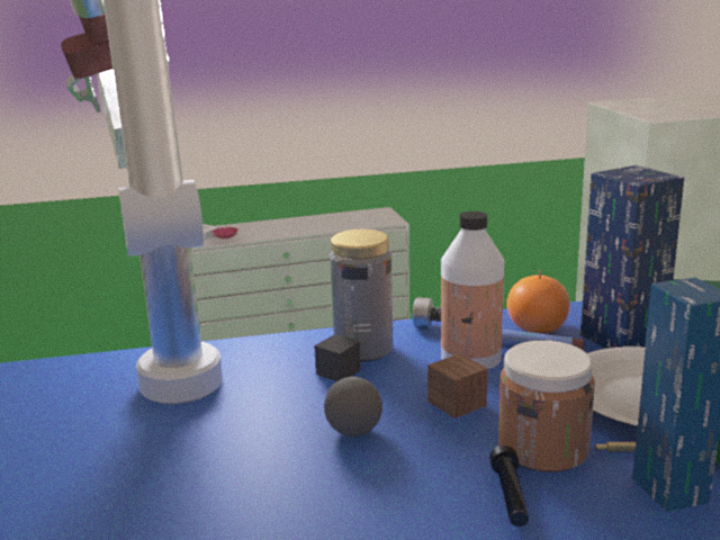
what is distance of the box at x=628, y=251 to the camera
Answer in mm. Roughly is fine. 884 millimeters
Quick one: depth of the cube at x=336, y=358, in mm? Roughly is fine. 880 millimeters
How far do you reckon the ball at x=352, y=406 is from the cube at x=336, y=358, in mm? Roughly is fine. 129 millimeters
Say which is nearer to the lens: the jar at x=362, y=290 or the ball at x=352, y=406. the ball
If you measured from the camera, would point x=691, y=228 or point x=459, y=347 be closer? point x=459, y=347
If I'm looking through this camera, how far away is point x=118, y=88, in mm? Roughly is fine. 787 millimeters
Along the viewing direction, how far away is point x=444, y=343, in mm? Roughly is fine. 918 millimeters
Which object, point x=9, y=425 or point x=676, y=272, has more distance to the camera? point x=676, y=272
